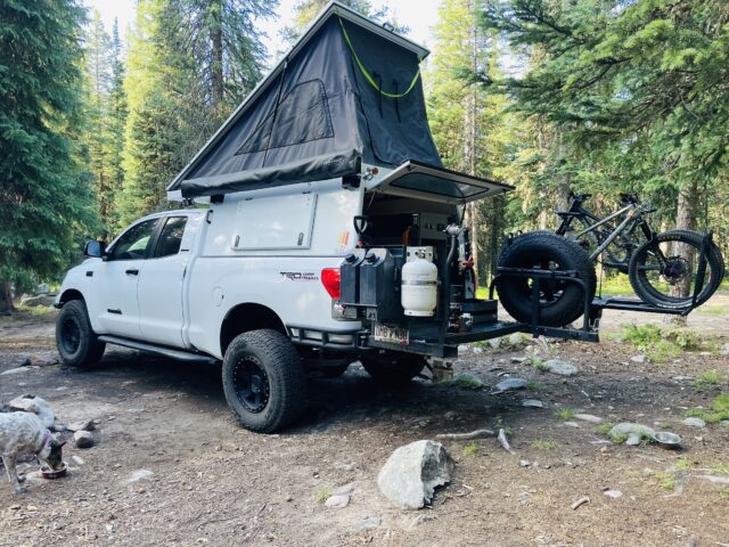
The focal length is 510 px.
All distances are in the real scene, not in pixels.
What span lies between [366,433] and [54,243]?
10471 mm

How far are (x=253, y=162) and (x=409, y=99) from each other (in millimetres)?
1901

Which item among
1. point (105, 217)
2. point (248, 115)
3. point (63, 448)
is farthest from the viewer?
point (105, 217)

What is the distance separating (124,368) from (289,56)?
490 centimetres

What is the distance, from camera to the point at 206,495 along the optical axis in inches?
139

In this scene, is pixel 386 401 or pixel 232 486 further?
pixel 386 401

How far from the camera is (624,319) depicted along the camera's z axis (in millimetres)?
11383

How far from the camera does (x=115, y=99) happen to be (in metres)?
31.3

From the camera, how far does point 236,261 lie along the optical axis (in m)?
5.03

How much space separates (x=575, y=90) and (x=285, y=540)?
17.2 feet

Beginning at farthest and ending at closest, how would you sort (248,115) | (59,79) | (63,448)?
(59,79) > (248,115) > (63,448)

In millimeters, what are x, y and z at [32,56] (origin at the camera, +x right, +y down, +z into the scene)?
(-7892, -5157, 12102)

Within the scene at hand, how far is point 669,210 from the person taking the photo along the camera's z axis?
12359 mm

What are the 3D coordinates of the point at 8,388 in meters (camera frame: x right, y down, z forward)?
(-4.31, 1.39, 6.17)

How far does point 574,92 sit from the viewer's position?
5.67 metres

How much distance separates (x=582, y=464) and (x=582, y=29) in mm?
4474

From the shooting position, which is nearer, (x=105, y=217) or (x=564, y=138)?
(x=564, y=138)

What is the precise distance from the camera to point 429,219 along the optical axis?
211 inches

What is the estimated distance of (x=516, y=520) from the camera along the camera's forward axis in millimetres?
2990

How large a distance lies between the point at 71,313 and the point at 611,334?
8.81m

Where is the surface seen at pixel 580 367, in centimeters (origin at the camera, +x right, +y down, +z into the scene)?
(304, 132, 716)

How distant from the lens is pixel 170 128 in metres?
18.3

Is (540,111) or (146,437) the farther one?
(540,111)
